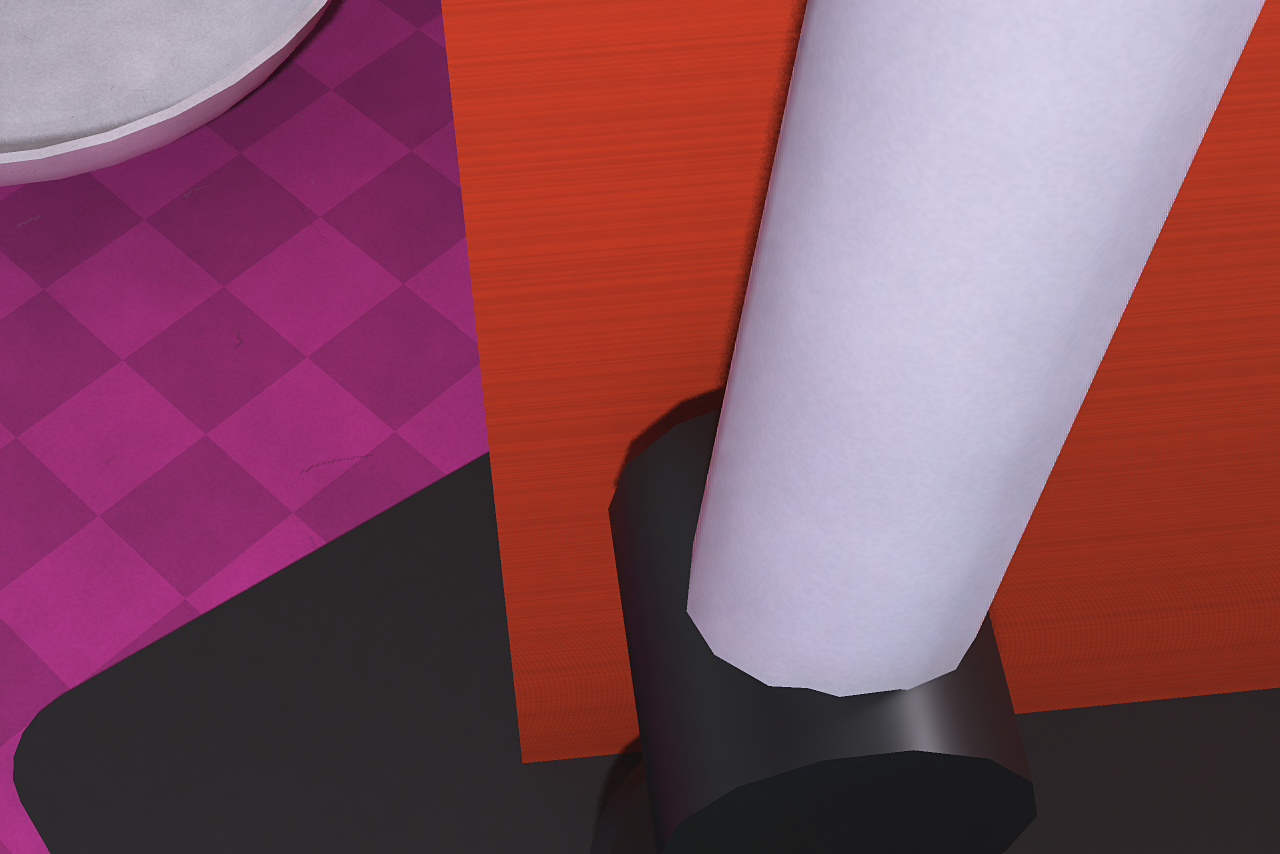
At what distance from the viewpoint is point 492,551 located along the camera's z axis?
1.445 ft

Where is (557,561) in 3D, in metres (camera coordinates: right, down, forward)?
(-0.014, 0.023, 0.349)

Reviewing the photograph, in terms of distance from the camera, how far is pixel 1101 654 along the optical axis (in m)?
0.401

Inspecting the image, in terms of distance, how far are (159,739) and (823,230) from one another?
258mm

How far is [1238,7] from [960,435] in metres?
0.059

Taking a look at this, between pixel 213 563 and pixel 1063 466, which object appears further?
pixel 213 563

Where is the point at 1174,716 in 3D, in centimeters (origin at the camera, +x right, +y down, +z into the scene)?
(11.0, 5.9, 41.8)

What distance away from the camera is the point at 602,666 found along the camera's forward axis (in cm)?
38.2

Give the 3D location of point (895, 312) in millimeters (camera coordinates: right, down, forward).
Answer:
(25, -11, 201)

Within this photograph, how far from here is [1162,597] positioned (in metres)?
0.384

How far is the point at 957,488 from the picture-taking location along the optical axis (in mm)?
224

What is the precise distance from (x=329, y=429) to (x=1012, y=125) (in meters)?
0.303

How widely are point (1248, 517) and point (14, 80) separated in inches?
12.82

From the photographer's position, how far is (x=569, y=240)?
28.0cm

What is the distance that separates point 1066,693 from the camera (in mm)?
413

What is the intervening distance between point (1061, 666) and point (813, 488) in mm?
189

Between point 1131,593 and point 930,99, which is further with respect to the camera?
point 1131,593

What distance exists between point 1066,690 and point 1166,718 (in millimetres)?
23

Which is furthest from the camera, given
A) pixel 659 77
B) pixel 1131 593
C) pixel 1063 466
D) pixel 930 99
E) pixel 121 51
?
pixel 121 51

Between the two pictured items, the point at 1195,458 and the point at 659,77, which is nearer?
the point at 659,77

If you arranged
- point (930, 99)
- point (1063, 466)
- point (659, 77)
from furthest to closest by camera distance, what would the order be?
point (1063, 466)
point (659, 77)
point (930, 99)

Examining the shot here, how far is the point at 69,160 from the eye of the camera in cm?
45.4

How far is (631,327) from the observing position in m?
0.297
